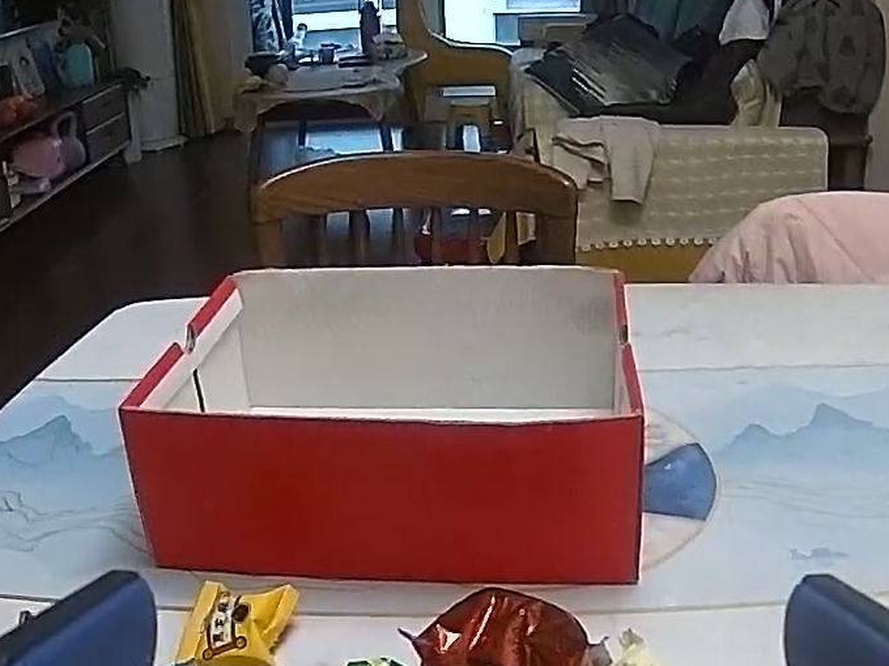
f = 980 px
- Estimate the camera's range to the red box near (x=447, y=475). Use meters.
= 0.494
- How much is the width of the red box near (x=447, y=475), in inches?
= 10.8
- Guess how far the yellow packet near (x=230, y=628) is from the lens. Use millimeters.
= 468
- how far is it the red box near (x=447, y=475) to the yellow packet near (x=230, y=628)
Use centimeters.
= 13.6
